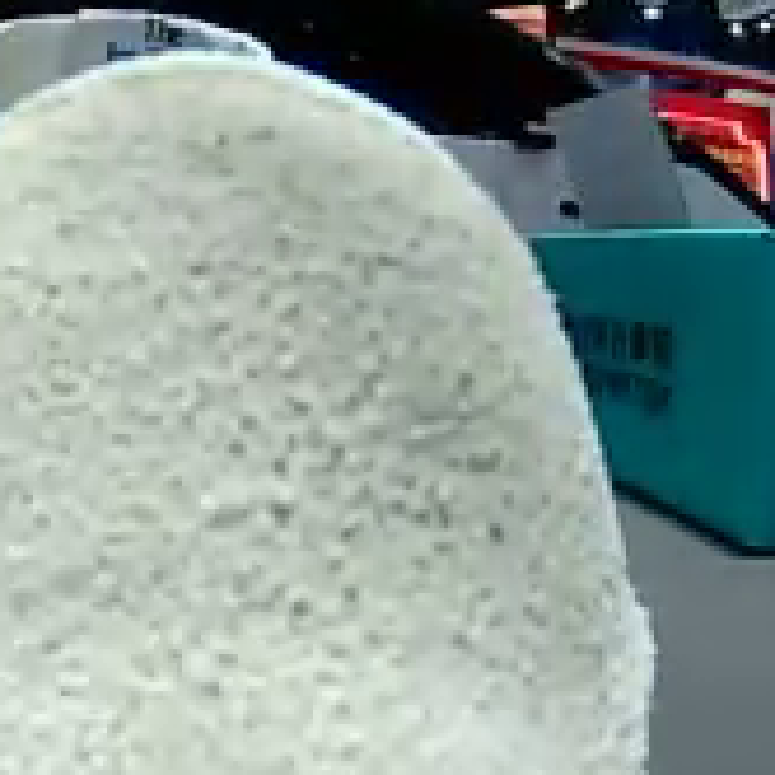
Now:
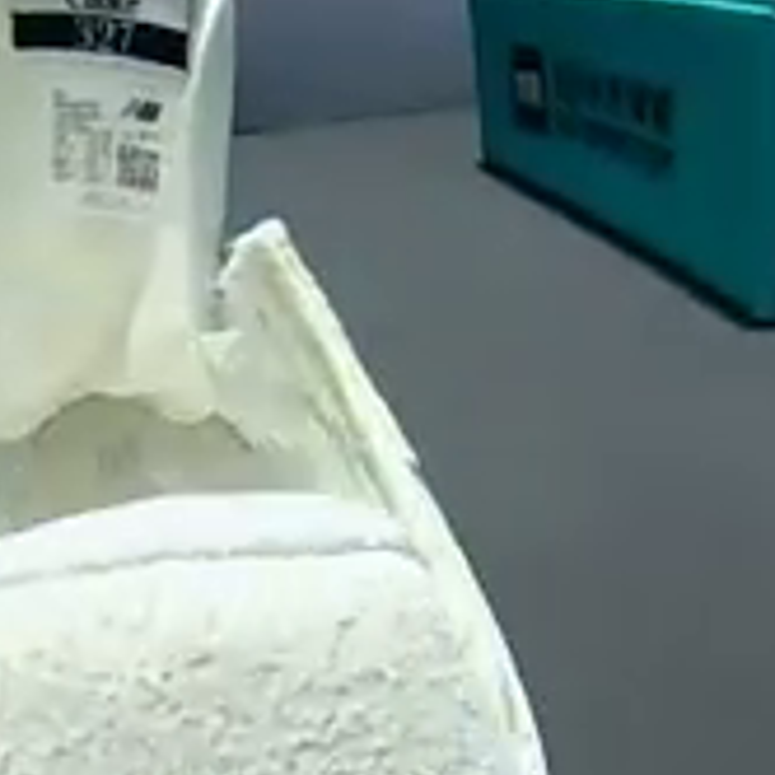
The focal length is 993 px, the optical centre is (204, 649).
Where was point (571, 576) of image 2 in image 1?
hidden
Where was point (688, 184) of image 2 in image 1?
[685, 418]
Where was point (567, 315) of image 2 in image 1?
hidden
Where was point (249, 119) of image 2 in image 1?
hidden
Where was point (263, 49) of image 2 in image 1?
hidden
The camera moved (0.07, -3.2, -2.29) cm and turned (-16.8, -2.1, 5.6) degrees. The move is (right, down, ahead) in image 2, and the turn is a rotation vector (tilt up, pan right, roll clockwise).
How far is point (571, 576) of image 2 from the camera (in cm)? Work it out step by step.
Match in image 1: hidden, so can't triangulate
Estimated depth ~ 25.3 cm
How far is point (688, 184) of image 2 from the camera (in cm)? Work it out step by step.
Match in image 1: (685, 418)
Lens distortion: too large to triangulate
Estimated depth ~ 38.6 cm
